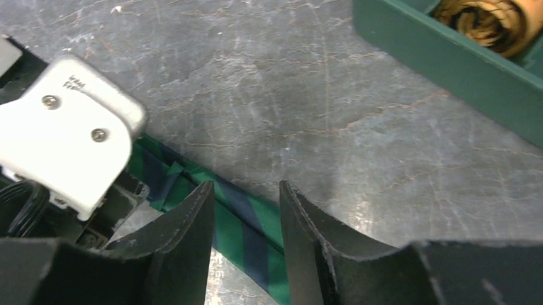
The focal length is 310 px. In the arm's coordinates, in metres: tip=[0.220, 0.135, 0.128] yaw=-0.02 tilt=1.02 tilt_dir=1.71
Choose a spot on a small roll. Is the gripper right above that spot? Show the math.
Small roll: at (496, 10)
Spot straight below the gripper: (284, 186)
Gap right in the image ≈ 0.136 m
Gap up in the image ≈ 0.101 m
Image right, in the arm's axes = (cos(yaw), sin(yaw)) = (cos(-0.02), sin(-0.02)) = (1.000, -0.020)
Image up, in the arm's axes = (-sin(yaw), cos(yaw)) = (0.020, 1.000)
Move = gap right × image right + gap up × image up = 0.136 × (1.000, -0.020) + 0.101 × (0.020, 1.000) = (0.138, 0.098) m
Target = tip + move = (0.220, 0.135) + (0.138, 0.098) = (0.358, 0.233) m
Length of the move = √(0.138² + 0.098²) = 0.169 m
Lined up (within 0.02 m)? 0.169 ≥ 0.02, so no
